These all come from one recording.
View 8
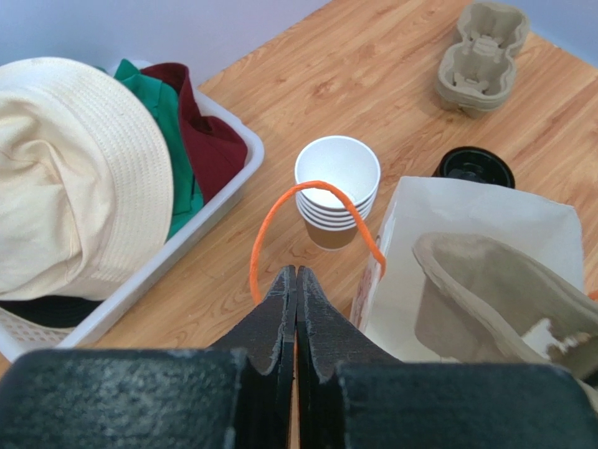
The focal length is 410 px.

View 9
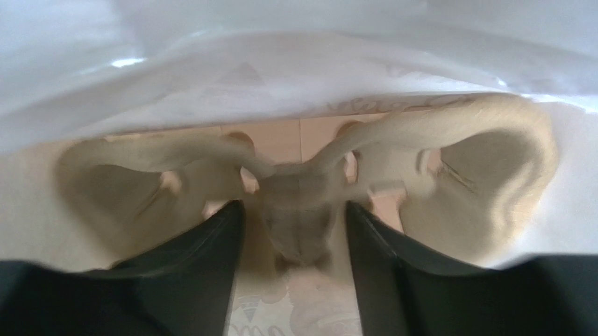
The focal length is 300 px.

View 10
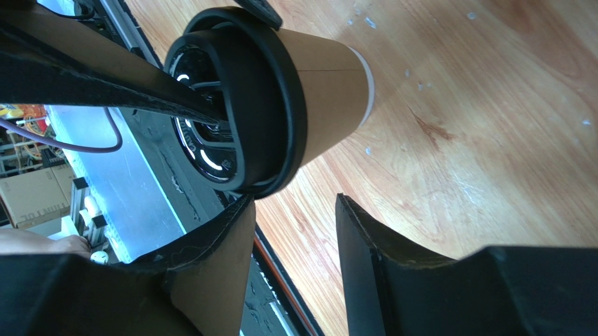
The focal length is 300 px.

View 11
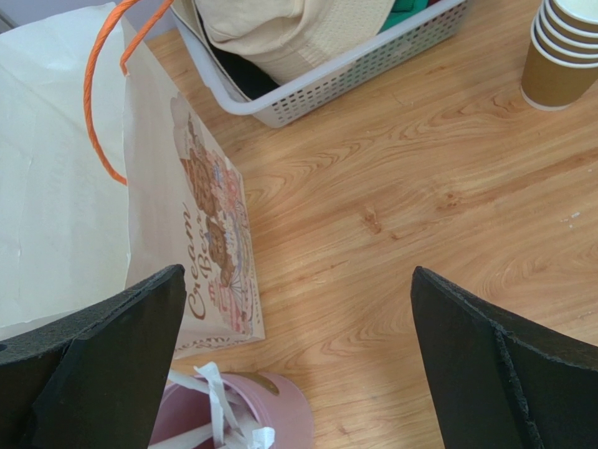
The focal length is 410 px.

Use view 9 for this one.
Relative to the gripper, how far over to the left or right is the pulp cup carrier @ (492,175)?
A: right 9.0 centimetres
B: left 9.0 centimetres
A

